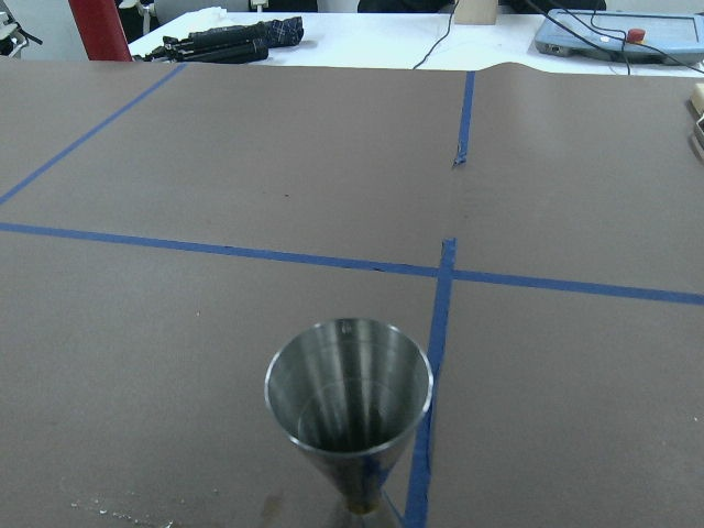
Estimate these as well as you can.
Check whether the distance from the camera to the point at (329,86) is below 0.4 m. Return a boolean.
false
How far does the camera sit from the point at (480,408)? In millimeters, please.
That's 272 mm.
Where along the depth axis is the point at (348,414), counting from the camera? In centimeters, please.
Approximately 18.0 cm.
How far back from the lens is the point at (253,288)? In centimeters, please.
Depth: 35.5 cm.
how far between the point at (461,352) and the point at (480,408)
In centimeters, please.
roughly 3.9 cm
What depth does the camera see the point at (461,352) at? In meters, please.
0.302 m.
